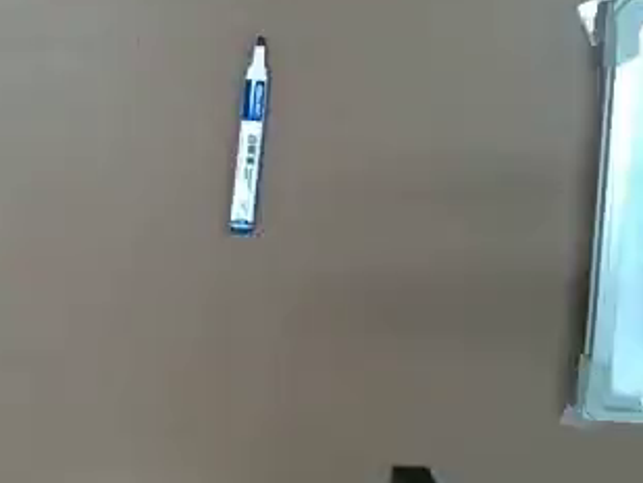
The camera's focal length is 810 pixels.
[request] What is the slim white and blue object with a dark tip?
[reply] It is a marker.
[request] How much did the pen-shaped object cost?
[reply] Can't tell from the photo.
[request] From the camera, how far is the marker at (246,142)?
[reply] 55.9cm.
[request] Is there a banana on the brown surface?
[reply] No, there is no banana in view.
